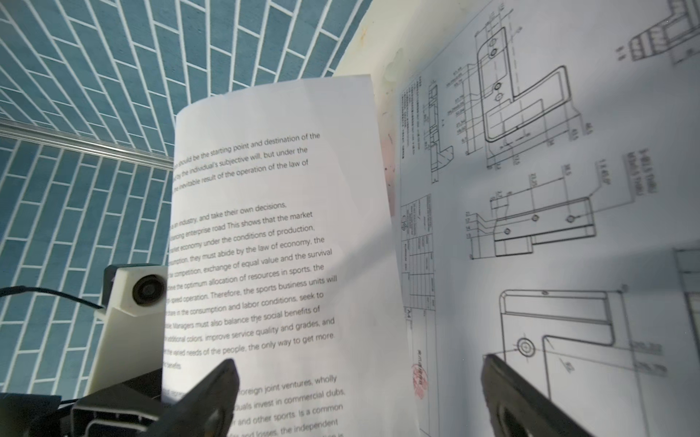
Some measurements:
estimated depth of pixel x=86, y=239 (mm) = 691
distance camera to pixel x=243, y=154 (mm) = 128
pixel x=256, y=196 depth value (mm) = 125
